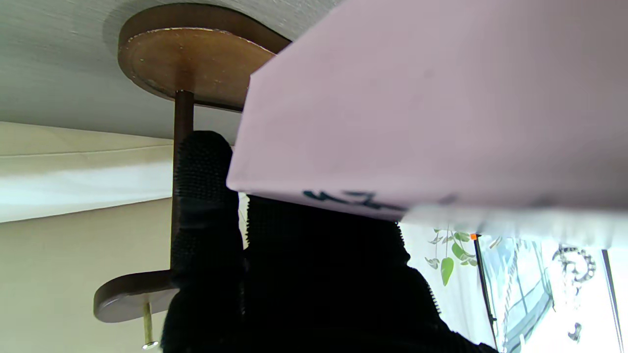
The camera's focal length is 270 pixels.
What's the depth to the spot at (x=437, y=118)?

5.6 cm.

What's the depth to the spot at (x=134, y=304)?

18.3 cm.

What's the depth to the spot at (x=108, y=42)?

17.6 cm.

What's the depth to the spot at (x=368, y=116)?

6.8 cm.

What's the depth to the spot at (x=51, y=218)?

32.3 cm.

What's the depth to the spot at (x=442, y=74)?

5.7 cm.

